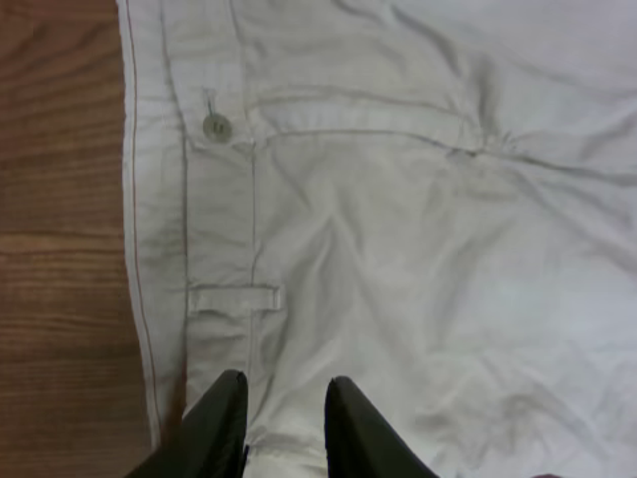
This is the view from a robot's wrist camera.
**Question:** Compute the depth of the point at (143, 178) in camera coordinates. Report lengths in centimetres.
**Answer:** 25.3 cm.

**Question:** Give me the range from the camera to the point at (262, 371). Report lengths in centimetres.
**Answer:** 25.2 cm.

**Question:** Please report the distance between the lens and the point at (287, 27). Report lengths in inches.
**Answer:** 10.3 in.

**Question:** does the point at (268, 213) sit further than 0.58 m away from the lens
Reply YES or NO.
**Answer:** NO.

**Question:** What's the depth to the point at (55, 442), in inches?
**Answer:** 10.0 in.

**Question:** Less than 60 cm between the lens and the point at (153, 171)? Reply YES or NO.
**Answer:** YES.

